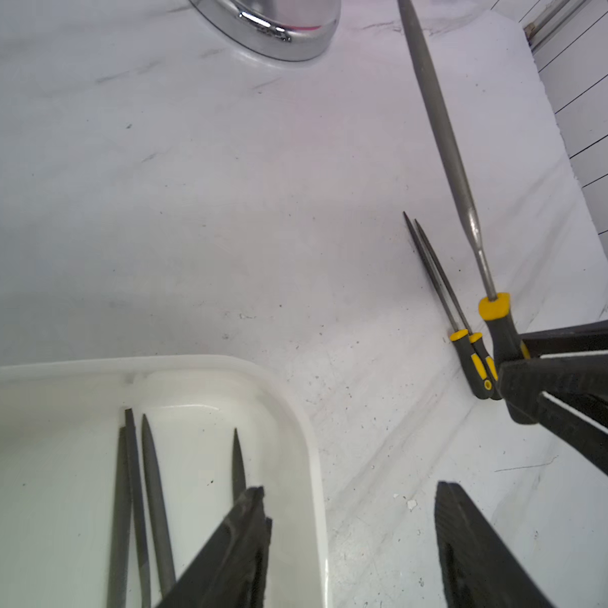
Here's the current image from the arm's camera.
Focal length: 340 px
How far are the fingers' ends from the blade seen at [153, 482]? Answer in a sentence.
=> The separation between the fingertips and the blade seen at [153, 482] measures 13.6cm.
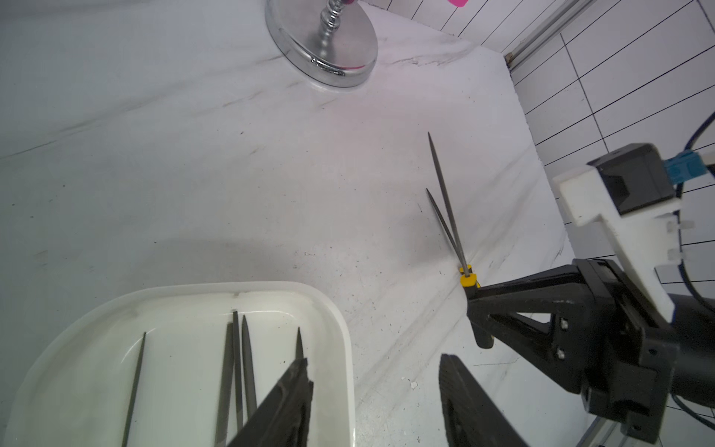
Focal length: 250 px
How far are the fingers' ends from the blade seen at [244, 329]? Answer in a sentence.
=> The separation between the fingertips and the blade seen at [244, 329] measures 16.4cm.
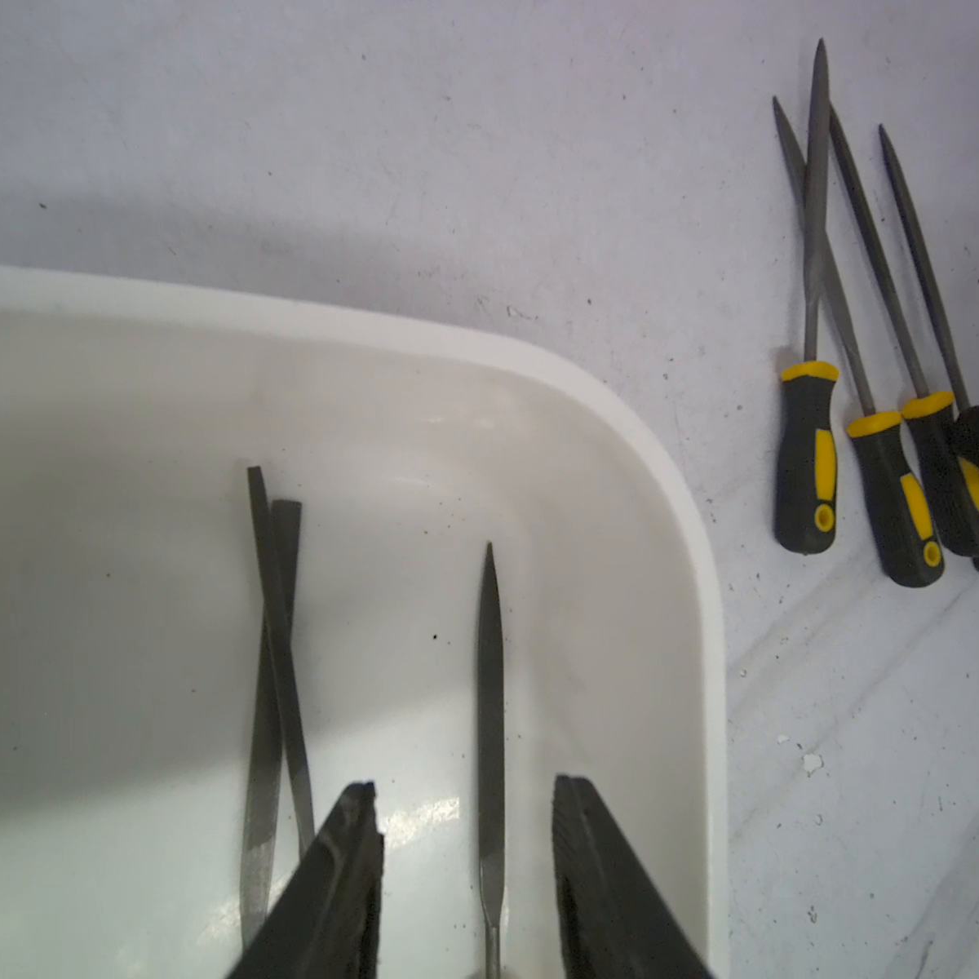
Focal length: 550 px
How far are the fingers' ends from the blade seen at [816, 181]? Answer in a sentence.
=> The separation between the fingertips and the blade seen at [816, 181] measures 24.0cm.
